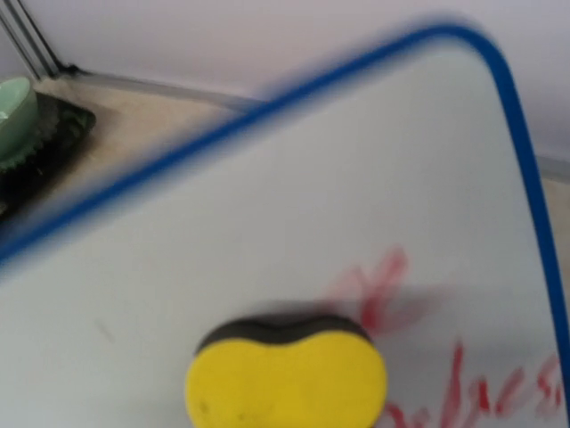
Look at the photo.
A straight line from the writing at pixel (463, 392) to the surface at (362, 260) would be five centimetres long.
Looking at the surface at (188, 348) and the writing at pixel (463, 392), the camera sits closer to the surface at (188, 348).
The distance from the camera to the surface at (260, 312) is nine centimetres.
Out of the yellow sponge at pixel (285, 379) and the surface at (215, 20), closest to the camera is the yellow sponge at pixel (285, 379).
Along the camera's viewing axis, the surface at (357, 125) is nine centimetres out.
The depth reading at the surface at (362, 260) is ten centimetres.
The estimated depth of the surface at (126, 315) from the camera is nine centimetres.
